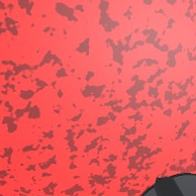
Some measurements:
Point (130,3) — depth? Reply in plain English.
Point (130,3) sits about 9 inches away.
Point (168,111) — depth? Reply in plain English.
Point (168,111) sits about 11 inches away.
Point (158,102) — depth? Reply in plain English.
Point (158,102) sits about 11 inches away.
